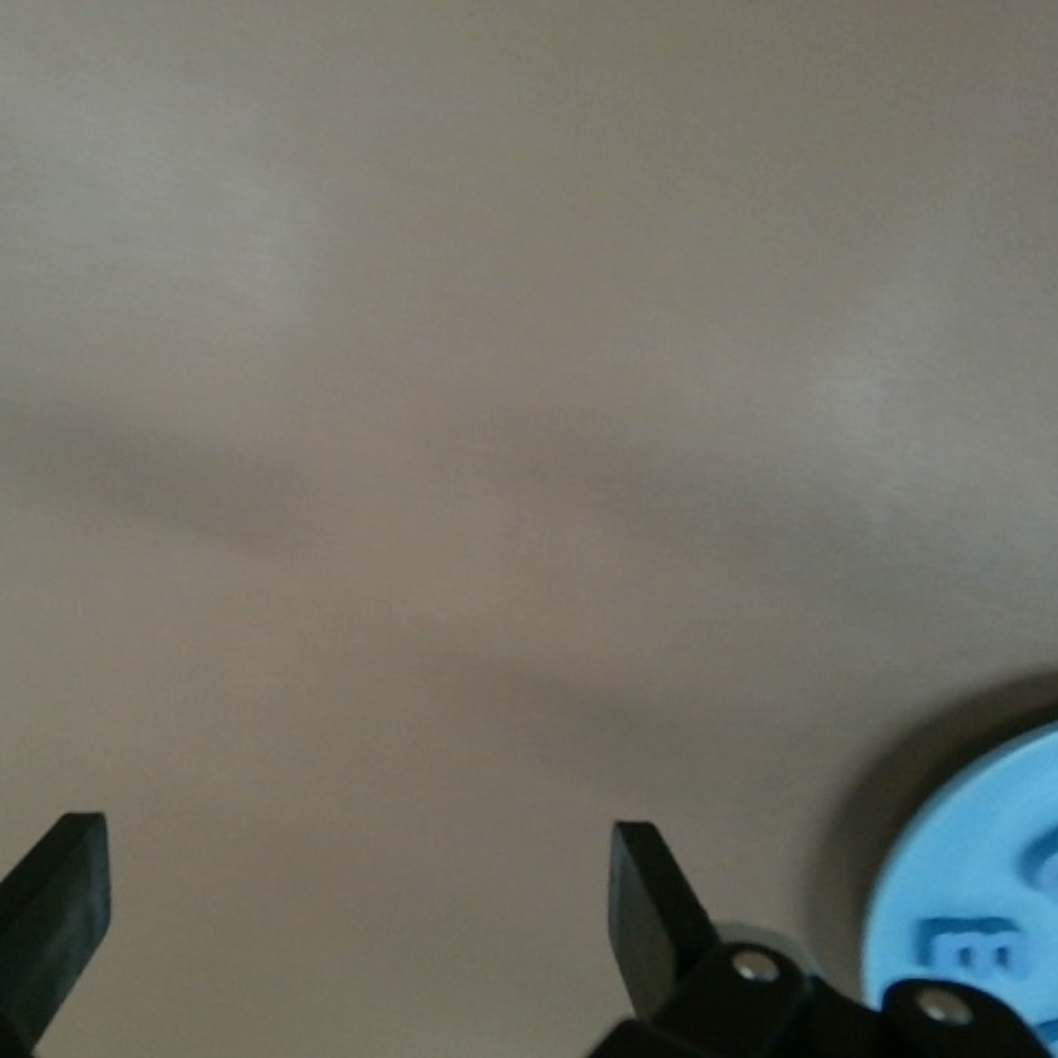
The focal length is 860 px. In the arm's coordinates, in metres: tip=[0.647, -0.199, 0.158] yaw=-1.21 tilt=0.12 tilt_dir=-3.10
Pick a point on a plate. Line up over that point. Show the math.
Plate: at (946, 871)
Where the gripper would land: (402, 618)
Gap right in the picture ≈ 0.208 m
Gap up in the picture ≈ -0.102 m
Picture right, in the arm's axes = (cos(yaw), sin(yaw)) = (cos(-1.21), sin(-1.21)) = (0.353, -0.936)
Picture up, in the arm's axes = (-sin(yaw), cos(yaw)) = (0.936, 0.353)
Move = gap right × picture right + gap up × picture up = 0.208 × (0.353, -0.936) + (-0.102) × (0.936, 0.353) = (-0.022, -0.231) m
Target = tip + move = (0.647, -0.199) + (-0.022, -0.231) = (0.625, -0.430) m
Length of the move = √((-0.022)² + (-0.231)²) = 0.232 m
Lined up to begin with (within 0.02 m)? 0.232 ≥ 0.02, so no
